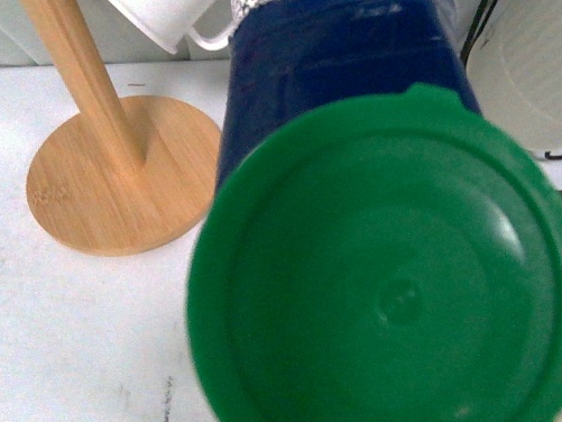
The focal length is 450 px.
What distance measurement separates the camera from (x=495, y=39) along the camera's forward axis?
0.661ft

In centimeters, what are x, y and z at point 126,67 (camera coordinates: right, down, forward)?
(-12.4, -11.5, 35.9)

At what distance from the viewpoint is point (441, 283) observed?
60 mm

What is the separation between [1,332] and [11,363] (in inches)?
0.76

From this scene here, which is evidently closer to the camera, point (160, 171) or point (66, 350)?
point (66, 350)

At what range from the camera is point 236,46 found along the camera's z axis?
9.1cm

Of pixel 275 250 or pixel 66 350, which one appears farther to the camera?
pixel 66 350

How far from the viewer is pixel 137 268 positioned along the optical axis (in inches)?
10.29

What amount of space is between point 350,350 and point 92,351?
213 millimetres

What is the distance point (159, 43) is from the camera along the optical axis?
0.201 meters

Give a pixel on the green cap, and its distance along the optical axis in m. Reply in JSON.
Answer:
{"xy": [384, 292], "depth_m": 0.060}

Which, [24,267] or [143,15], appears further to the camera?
[24,267]

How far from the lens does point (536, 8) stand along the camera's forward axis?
167 millimetres

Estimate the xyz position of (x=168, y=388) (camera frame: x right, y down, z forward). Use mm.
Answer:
(-55, 87, 223)

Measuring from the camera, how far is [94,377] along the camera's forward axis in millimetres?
228

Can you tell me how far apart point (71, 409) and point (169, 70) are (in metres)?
0.249

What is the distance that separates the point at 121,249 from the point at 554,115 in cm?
22.9

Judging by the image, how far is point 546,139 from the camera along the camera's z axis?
214mm
